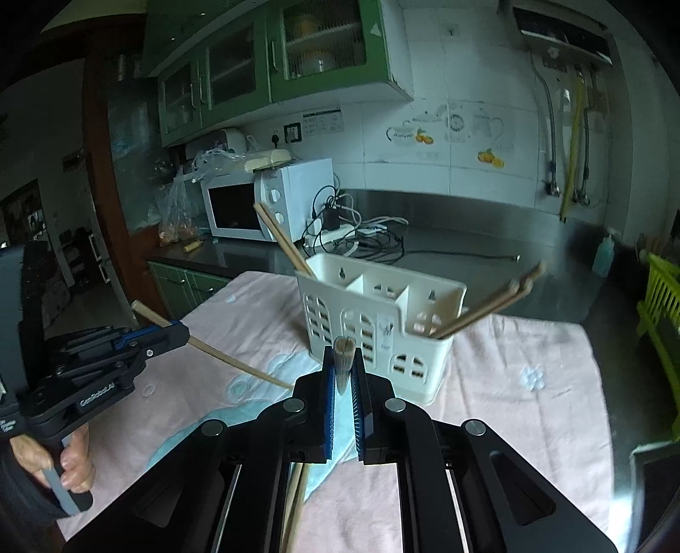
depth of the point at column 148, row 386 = 32.2 cm
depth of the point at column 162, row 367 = 35.9 cm
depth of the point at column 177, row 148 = 103.5 cm
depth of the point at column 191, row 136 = 87.9 cm
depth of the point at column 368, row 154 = 89.6 cm
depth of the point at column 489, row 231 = 81.5 cm
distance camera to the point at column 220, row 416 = 28.7 cm
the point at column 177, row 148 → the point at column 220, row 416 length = 136.5 cm
